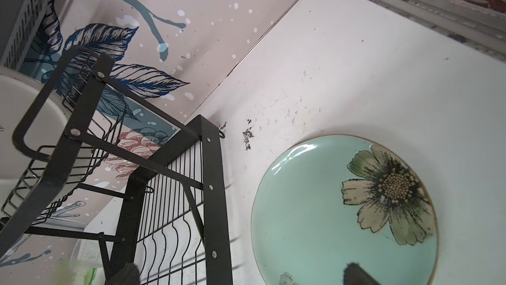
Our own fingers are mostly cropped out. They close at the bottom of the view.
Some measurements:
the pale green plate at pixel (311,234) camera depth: 0.248m
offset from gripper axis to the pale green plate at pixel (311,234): 0.085m right and 0.103m down
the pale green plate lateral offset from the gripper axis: 0.085m right
